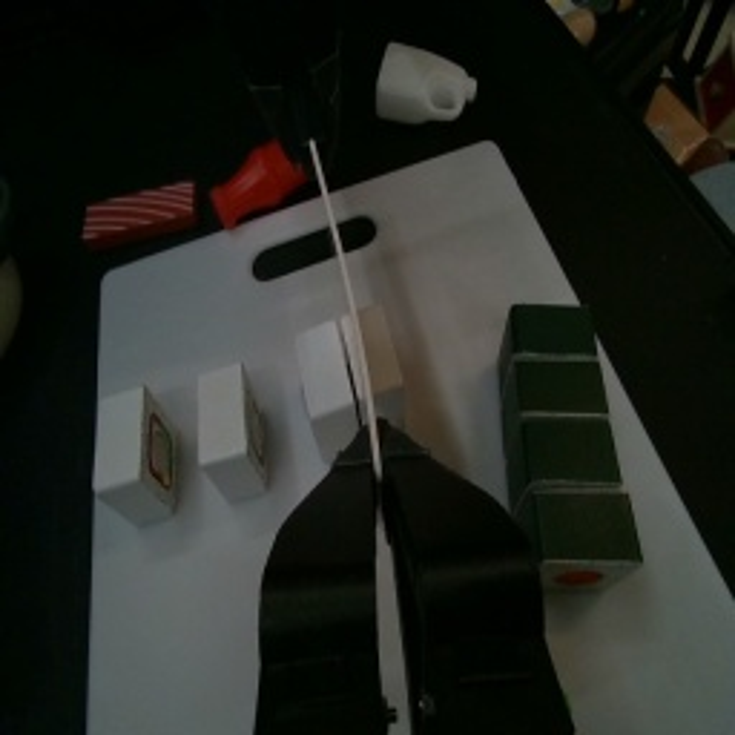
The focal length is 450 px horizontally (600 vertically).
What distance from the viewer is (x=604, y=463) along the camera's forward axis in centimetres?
17.4

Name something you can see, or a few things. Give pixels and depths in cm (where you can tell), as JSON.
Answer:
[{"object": "thin white blade", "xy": [343, 265]}, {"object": "red block", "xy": [256, 188], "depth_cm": 28.3}, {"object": "white cup", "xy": [426, 84], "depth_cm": 30.3}, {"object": "board", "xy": [503, 233], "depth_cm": 27.2}, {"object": "green roll", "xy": [561, 434], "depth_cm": 18.0}]

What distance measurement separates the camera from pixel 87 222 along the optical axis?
0.971ft

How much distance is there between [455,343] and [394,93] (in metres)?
0.14

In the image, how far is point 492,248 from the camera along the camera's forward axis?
0.882 ft

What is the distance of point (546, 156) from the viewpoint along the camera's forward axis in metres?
0.30

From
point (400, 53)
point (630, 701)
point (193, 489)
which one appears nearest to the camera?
point (630, 701)

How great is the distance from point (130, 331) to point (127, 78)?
0.675ft

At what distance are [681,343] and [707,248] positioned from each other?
0.187 feet

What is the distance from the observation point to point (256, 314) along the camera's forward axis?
264mm

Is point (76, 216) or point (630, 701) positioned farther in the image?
point (76, 216)

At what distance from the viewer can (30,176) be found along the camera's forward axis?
33.4 centimetres

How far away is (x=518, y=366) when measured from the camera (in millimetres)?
194

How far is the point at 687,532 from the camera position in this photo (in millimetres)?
197

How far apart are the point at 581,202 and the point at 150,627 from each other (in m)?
0.29

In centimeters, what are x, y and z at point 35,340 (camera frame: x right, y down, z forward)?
(-20.2, -1.4, 27.1)

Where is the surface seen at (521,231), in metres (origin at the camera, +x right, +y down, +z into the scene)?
(0.092, -0.064, 0.272)

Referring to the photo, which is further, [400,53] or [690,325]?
[400,53]
